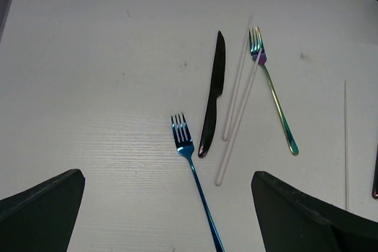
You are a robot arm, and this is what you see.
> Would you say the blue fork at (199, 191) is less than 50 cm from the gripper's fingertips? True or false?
True
